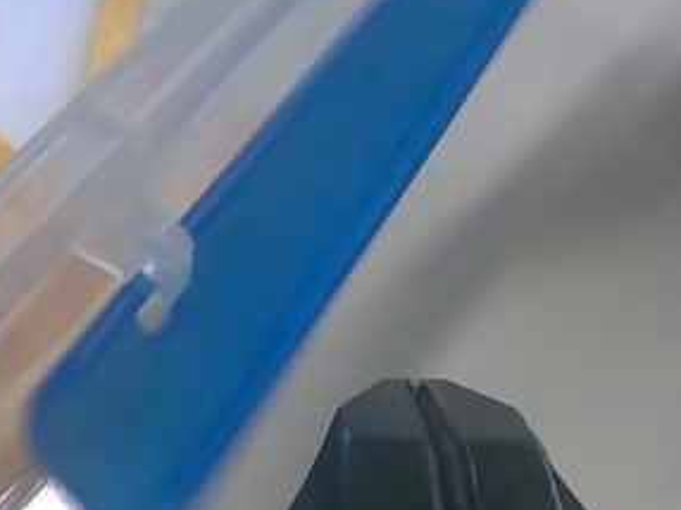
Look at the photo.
Q: depth of the spot at pixel (510, 499)
Use cm.
A: 6.9 cm.
Q: depth of the spot at pixel (225, 418)
Use cm.
A: 10.9 cm.
Q: depth of the spot at pixel (475, 182)
Use cm.
A: 21.7 cm.
Q: So is the spot at pixel (491, 358) further from the camera than 10 cm, would you say? (yes/no)
A: Yes.
Q: Range to the spot at pixel (467, 506)? Use cm.
A: 6.8 cm.
